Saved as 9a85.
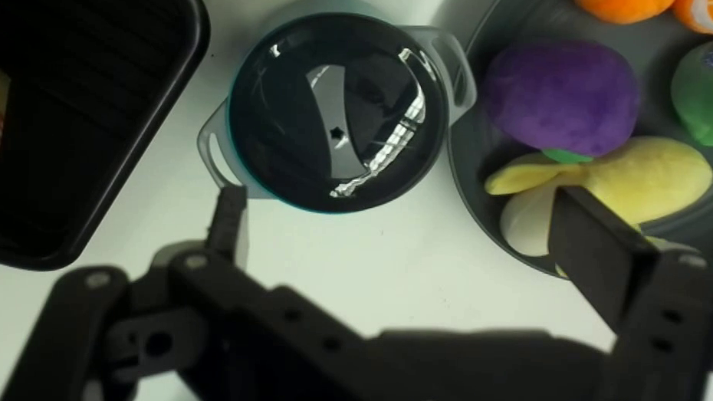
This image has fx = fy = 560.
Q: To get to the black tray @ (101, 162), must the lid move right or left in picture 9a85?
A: left
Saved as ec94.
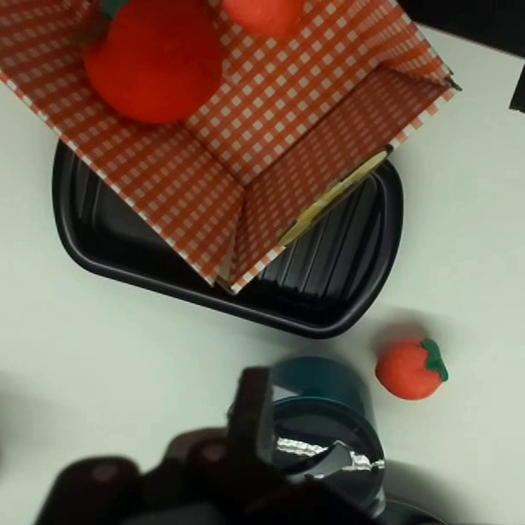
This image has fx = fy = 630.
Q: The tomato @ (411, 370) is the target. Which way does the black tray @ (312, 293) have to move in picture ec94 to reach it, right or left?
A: right
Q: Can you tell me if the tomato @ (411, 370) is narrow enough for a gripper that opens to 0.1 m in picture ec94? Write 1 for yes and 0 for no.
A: 1
